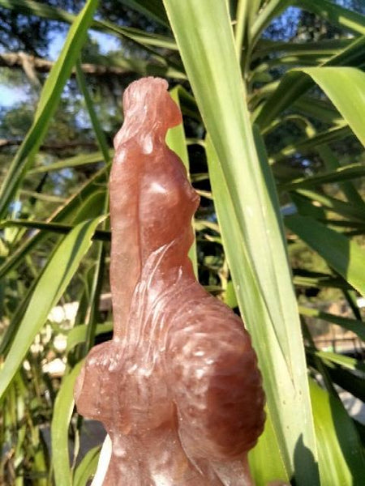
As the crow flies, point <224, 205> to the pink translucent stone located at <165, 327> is 15.1 cm.
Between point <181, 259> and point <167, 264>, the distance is 0.6 cm.
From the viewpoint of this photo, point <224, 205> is 52.1 cm away.
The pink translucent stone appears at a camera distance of 38.1 cm.
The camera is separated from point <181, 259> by 40.1 cm.
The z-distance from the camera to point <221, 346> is 35.9 cm.
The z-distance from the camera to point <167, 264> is 39.9 cm.
